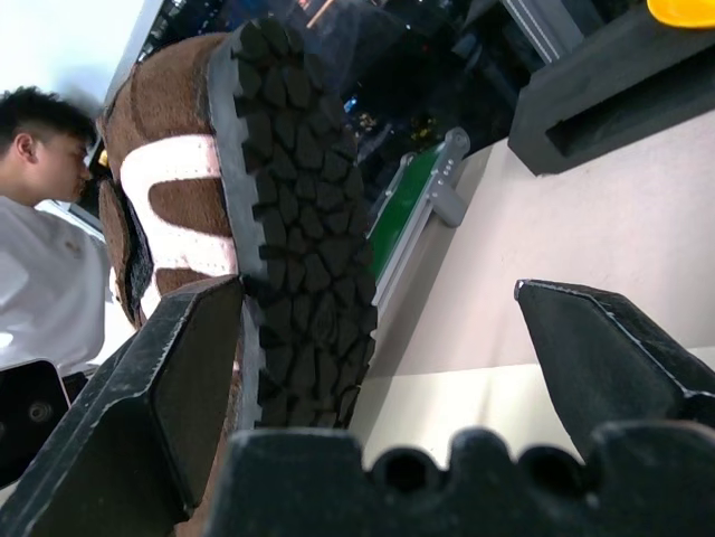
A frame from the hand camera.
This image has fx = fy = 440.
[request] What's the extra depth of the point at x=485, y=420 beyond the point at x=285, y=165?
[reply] 0.23 m
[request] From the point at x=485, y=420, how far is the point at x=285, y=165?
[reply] 0.30 m
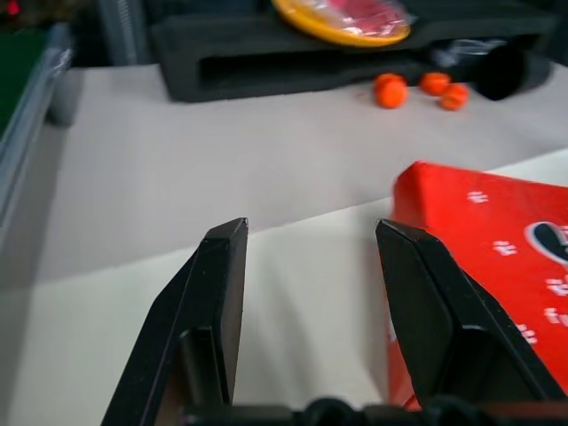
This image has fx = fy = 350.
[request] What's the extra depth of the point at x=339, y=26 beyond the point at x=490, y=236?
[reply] 0.24 m
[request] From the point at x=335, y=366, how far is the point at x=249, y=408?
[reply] 0.18 m
